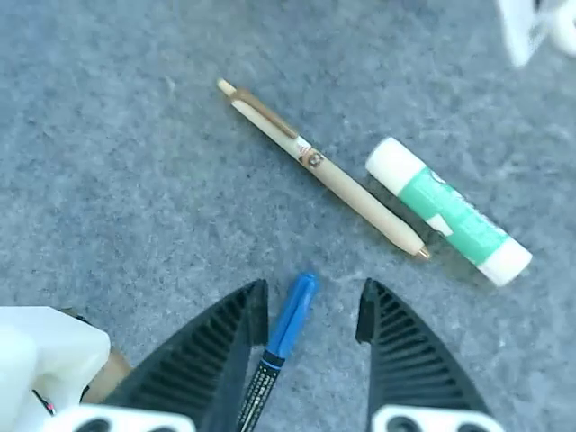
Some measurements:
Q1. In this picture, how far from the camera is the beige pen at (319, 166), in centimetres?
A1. Approx. 20.1 centimetres.

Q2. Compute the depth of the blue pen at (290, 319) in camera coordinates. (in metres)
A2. Approx. 0.190 metres.

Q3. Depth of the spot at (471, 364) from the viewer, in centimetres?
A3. Approx. 18.0 centimetres.

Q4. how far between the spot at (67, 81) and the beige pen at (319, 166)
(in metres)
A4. Approx. 0.168 metres.

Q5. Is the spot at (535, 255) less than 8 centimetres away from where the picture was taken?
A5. No.

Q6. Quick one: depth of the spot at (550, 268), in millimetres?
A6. Approx. 182 millimetres.

